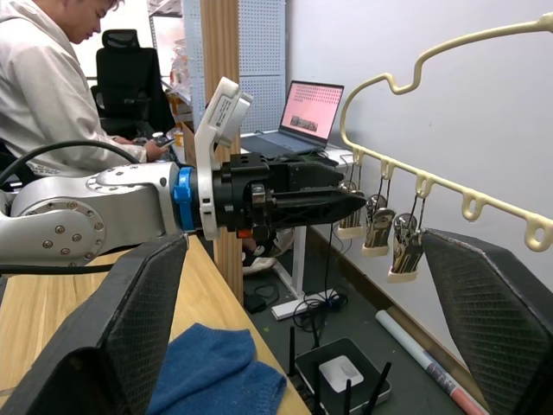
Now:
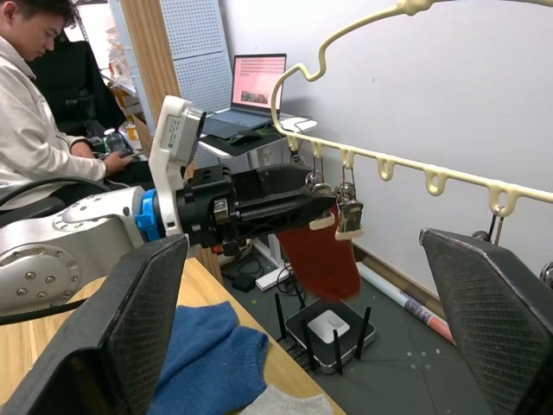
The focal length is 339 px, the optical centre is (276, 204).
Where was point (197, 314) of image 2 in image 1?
[213, 337]
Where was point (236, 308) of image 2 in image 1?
[255, 338]
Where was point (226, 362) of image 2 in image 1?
[236, 400]
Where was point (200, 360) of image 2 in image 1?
[207, 391]
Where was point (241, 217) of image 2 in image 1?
moved
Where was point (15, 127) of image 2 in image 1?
[69, 115]
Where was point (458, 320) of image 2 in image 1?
on the gripper
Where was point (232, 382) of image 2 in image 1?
out of view
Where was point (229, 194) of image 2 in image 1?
moved
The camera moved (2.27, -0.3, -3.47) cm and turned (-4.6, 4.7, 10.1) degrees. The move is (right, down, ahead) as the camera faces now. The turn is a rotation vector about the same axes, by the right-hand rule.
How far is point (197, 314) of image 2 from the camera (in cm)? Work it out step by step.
Match in image 1: (213, 337)
Lens distortion: small
Corrected for the turn = (213, 337) rotated by (4.6, -4.7, -10.1) degrees = (208, 320)
Shift in x = 208 − 197 = 11 px
Pixels from centre = 208 − 276 = -68 px
Depth = (focal length × move right − pixels from centre × move ahead) ÷ shift = (339 × 2.27 − (-68) × (-3.47)) ÷ 11 = (769.53 − 235.96) ÷ 11 = 533.57 ÷ 11 = 48.5 cm
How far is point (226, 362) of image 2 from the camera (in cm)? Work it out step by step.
Match in image 1: (236, 400)
Lens distortion: small
Corrected for the turn = (236, 400) rotated by (4.6, -4.7, -10.1) degrees = (242, 373)
Shift in x = 242 − 226 = 16 px
Pixels from centre = 242 − 276 = -34 px
Depth = (focal length × move right − pixels from centre × move ahead) ÷ shift = (339 × 2.27 − (-34) × (-3.47)) ÷ 16 = (769.53 − 117.98) ÷ 16 = 651.55 ÷ 16 = 40.7 cm
